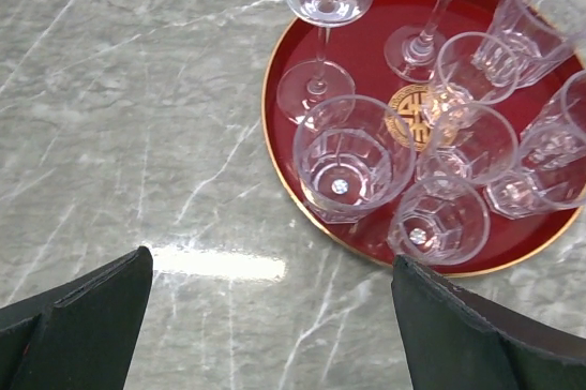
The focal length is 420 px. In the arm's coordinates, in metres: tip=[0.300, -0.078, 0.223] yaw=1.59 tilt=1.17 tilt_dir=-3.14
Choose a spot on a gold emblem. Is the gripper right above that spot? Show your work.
Gold emblem: at (407, 102)
Going straight down, the gripper lands at: (270, 306)
Error right in the picture ≈ 0.125 m
Error up in the picture ≈ 0.190 m
Picture right, in the arm's axes = (cos(yaw), sin(yaw)) = (cos(1.59), sin(1.59)) = (-0.019, 1.000)
Picture up, in the arm's axes = (-sin(yaw), cos(yaw)) = (-1.000, -0.019)
Move = error right · picture right + error up · picture up = 0.125 · (-0.019, 1.000) + 0.190 · (-1.000, -0.019) = (-0.192, 0.121) m
Goal = tip + move = (0.300, -0.078) + (-0.192, 0.121) = (0.108, 0.043) m
Distance to move = √((-0.192)² + 0.121²) = 0.227 m
Lined up (within 0.02 m)? 0.227 ≥ 0.02, so no
